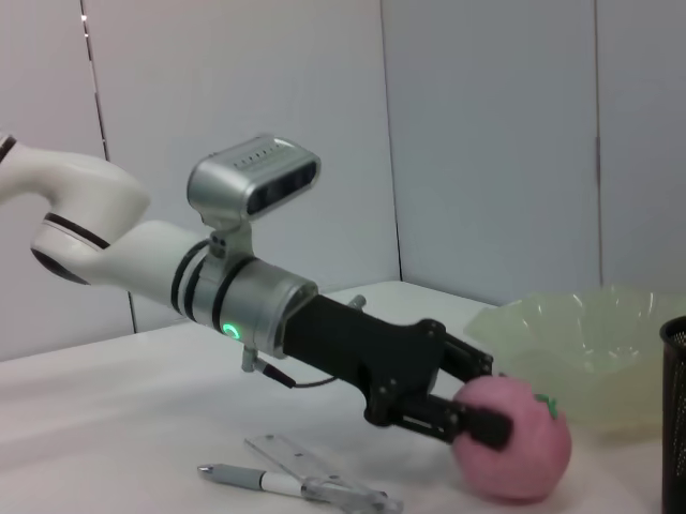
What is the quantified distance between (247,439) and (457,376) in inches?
6.89

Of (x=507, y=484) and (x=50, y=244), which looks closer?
(x=507, y=484)

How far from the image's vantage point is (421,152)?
36.28 inches

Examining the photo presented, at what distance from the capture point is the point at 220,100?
0.864 m

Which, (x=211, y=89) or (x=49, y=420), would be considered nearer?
(x=49, y=420)

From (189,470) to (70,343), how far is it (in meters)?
0.433

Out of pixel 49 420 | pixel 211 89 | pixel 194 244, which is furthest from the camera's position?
pixel 211 89

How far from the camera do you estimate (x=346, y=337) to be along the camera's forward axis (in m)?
0.403

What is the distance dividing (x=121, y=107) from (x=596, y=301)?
59.6cm

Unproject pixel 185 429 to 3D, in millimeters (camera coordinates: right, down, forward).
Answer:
(-134, 141, 535)

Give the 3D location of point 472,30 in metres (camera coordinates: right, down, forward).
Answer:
(0.146, -0.274, 0.783)

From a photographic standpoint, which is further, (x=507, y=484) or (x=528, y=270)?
(x=528, y=270)

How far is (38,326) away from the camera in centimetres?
80.8

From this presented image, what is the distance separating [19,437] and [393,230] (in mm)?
611

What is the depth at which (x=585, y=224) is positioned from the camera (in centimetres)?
66.9

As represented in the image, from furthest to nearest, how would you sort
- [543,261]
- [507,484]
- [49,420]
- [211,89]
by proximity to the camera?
[211,89]
[543,261]
[49,420]
[507,484]

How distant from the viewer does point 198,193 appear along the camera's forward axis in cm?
39.4

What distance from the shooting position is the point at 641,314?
1.931 feet

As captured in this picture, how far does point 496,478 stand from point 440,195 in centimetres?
56.8

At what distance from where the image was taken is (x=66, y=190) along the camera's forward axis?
476mm

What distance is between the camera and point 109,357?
75.1 centimetres

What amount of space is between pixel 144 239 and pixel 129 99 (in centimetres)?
42.5

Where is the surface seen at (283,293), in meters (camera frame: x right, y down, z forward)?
(-0.042, 0.023, 0.411)
